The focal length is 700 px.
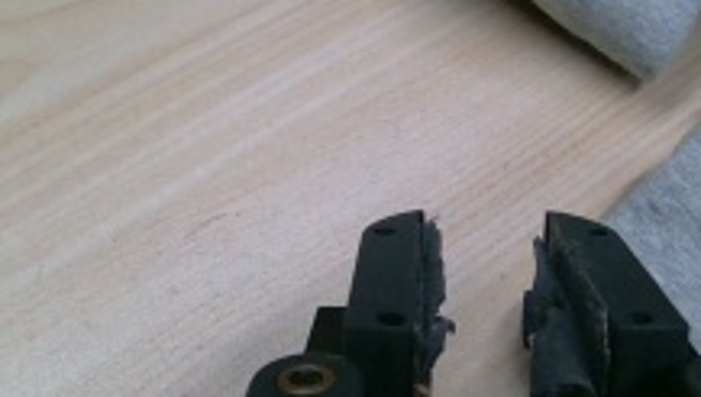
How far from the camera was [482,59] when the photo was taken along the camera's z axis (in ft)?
0.592

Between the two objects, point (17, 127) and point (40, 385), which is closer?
point (40, 385)

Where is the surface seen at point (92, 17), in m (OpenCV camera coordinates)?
(-0.062, -0.043, 0.180)

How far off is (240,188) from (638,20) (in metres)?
0.104

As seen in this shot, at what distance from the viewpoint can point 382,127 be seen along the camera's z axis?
166 mm

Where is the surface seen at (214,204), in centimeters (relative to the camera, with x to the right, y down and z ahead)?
(-2.8, 0.2, 15.1)

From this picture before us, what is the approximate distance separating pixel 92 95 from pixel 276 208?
51 millimetres

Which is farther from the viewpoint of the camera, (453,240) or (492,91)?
(492,91)

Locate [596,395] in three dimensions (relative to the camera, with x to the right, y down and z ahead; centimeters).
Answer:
(2.7, 2.2, 7.4)

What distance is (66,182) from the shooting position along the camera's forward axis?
0.152m

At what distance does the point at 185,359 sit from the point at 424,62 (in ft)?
0.305

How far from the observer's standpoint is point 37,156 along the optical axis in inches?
6.12

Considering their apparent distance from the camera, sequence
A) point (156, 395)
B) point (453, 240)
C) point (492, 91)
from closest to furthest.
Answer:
point (156, 395) < point (453, 240) < point (492, 91)

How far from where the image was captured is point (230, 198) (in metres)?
0.152

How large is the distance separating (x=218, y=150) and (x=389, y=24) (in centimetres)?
5.8

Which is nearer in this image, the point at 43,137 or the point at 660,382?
the point at 660,382

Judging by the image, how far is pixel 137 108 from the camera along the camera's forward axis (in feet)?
0.540

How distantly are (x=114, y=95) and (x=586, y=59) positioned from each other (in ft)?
0.385

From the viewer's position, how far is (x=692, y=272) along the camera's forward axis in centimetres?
14.3

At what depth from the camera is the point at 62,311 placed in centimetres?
13.6

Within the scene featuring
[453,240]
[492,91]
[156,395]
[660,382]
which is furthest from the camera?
[492,91]

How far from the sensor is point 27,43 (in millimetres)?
174
